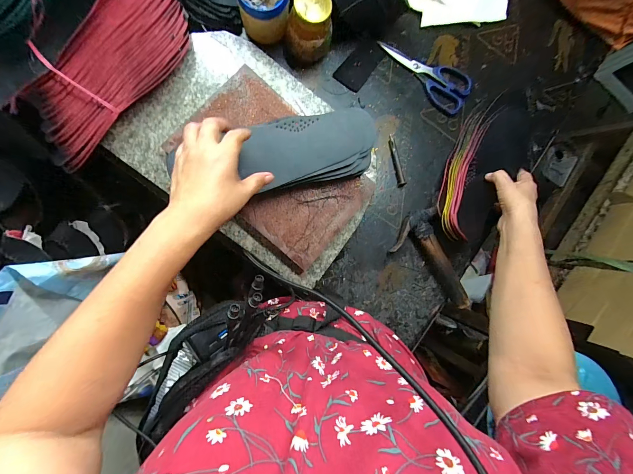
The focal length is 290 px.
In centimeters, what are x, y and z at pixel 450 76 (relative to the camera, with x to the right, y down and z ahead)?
(24.8, -29.9, 53.7)

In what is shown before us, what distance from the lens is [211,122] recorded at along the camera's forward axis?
0.322 meters

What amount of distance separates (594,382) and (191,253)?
2.632ft

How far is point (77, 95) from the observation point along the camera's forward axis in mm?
376

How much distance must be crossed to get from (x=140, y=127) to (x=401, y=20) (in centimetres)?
47.8

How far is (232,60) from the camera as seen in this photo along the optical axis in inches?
18.12

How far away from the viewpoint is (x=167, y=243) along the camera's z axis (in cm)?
26.8

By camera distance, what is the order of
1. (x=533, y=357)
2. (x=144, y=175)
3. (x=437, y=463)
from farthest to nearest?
(x=144, y=175)
(x=533, y=357)
(x=437, y=463)

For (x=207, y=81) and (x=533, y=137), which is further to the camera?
(x=533, y=137)

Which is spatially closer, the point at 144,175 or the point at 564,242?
the point at 144,175

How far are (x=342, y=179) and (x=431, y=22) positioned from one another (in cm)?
34.6

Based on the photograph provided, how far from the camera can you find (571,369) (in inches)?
12.39

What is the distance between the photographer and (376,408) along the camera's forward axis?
22.9cm

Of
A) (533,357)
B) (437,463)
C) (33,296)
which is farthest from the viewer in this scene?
(33,296)

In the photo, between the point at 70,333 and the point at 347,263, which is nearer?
the point at 70,333

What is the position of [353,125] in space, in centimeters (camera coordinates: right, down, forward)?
(5.4, -16.4, 42.4)

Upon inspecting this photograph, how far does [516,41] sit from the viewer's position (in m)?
0.560

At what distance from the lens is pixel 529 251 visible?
1.324 feet

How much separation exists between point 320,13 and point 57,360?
0.499 meters

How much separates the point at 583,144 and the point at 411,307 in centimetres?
142.0

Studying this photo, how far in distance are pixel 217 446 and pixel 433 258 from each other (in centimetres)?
41.2

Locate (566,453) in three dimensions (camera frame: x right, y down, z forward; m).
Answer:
(0.185, 0.161, 0.214)

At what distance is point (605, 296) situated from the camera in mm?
757
